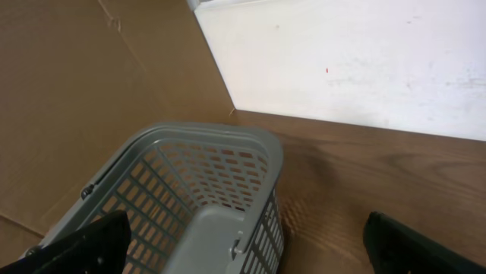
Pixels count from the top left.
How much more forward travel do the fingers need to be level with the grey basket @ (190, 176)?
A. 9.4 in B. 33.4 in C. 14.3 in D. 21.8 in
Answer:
C
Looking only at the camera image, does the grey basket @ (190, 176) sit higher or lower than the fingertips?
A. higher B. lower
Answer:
A
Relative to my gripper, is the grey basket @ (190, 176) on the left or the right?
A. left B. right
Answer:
A
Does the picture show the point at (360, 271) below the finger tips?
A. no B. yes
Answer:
B
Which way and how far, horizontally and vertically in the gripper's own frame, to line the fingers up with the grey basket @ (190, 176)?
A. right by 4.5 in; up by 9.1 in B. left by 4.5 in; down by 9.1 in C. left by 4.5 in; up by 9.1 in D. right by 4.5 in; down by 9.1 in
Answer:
B
